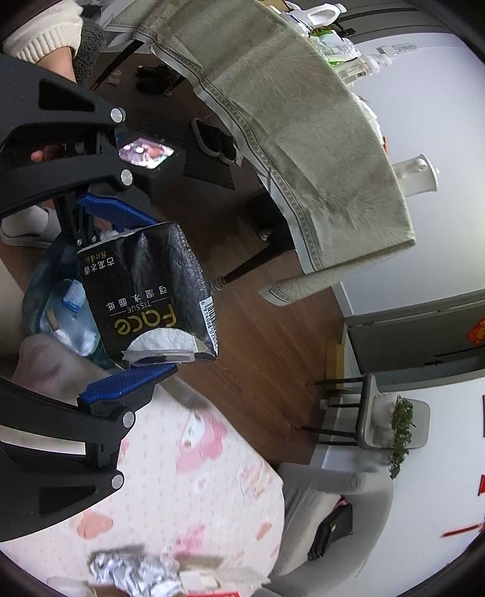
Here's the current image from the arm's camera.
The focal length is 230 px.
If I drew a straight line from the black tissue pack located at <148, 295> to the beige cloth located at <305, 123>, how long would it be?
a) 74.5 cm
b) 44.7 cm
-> b
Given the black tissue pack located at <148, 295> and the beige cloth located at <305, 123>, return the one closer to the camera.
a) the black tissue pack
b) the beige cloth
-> a
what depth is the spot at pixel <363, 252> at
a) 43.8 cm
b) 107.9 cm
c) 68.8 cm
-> a
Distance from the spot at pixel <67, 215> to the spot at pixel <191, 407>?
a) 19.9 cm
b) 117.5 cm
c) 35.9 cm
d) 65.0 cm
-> a
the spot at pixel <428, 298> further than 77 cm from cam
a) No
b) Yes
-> b
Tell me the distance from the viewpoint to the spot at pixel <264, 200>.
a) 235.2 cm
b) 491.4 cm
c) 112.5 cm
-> c
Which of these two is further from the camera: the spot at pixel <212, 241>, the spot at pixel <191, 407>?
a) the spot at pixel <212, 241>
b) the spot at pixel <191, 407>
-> a
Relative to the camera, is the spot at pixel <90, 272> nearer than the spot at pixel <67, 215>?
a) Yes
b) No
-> a
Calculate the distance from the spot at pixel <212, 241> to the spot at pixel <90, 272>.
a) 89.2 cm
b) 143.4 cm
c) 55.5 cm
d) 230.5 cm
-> a
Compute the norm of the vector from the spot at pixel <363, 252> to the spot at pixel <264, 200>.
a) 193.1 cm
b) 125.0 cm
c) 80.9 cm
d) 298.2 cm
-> c
